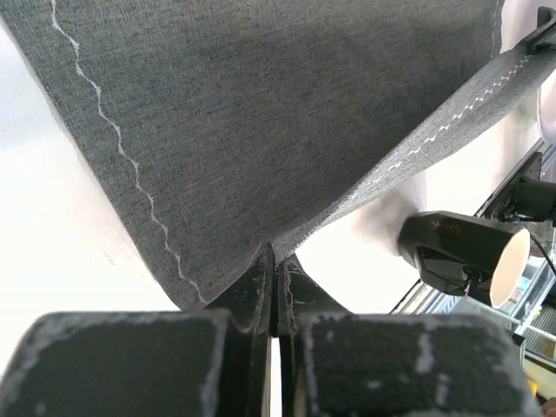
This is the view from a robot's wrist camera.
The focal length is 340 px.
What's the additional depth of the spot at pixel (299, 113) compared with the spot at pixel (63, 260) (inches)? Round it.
3 in
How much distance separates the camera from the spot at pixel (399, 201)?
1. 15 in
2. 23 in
1
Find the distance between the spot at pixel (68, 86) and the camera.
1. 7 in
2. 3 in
1
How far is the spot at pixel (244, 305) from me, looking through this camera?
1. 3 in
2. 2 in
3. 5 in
1
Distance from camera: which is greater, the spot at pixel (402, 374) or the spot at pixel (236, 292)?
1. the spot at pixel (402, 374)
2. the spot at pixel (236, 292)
2
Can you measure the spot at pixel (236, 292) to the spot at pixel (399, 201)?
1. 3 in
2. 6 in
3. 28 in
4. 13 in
4
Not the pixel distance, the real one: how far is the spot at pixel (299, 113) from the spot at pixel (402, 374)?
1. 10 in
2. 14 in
1
